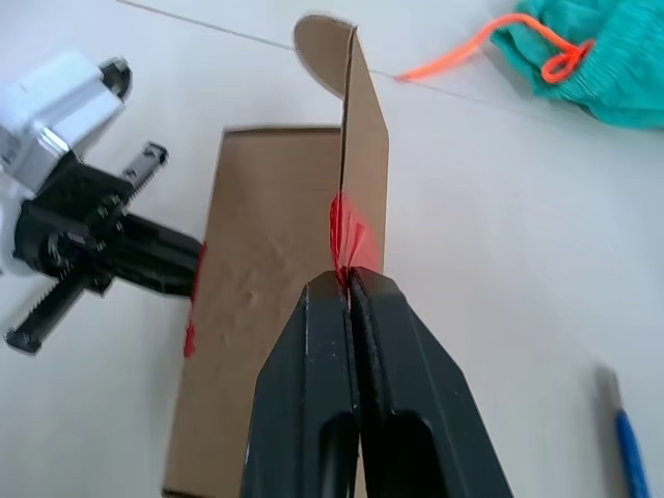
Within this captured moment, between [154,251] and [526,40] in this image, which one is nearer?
[154,251]

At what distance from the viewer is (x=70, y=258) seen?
18.1 cm

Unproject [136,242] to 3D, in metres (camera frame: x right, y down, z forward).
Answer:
(-0.086, -0.003, 0.184)

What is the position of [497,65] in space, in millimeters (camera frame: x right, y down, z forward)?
(144, -156, 346)

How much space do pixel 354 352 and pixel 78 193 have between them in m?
0.151

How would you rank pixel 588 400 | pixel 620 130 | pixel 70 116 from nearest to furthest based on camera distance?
pixel 70 116, pixel 588 400, pixel 620 130

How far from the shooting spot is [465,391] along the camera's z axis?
0.061m

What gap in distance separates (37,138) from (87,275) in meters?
0.071

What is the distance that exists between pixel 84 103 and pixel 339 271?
0.416 ft

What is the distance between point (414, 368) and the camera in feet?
0.201

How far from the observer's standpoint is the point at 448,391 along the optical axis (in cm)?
6.0

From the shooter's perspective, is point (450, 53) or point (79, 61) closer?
point (79, 61)

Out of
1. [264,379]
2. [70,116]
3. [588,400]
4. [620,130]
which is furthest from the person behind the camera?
[620,130]

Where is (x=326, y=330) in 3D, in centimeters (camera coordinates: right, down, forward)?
(0.0, 1.4, 6.8)

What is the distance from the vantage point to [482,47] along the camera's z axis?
356mm

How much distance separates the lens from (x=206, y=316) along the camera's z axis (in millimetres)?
158

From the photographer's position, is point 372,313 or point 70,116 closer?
point 372,313

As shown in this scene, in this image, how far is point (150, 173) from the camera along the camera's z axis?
210mm

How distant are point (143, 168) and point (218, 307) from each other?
0.093 meters

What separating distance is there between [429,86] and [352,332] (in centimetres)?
32.0

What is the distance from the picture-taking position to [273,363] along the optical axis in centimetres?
6.4

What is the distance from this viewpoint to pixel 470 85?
0.339 meters
